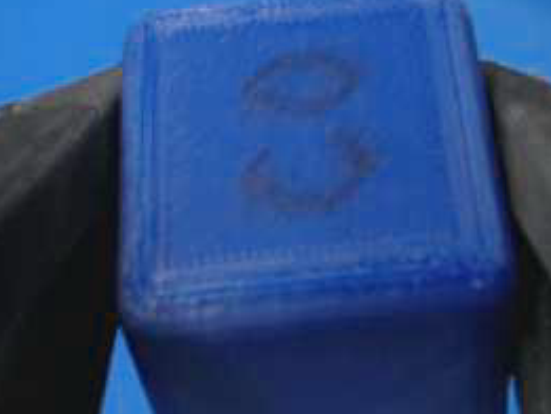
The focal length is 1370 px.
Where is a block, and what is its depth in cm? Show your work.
Pixel: (315, 220)
Edge pixels: (122, 252), (506, 213)
Apparent size = √((506 − 122)² + (252 − 213)²) = 386 px
Real size ≈ 3.4 cm
Depth = focal length × real size ÷ apparent size = 1370 × 3.4 ÷ 386 = 12.1 cm
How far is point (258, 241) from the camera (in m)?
0.119
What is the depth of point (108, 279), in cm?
13.3
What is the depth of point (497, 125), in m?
0.129
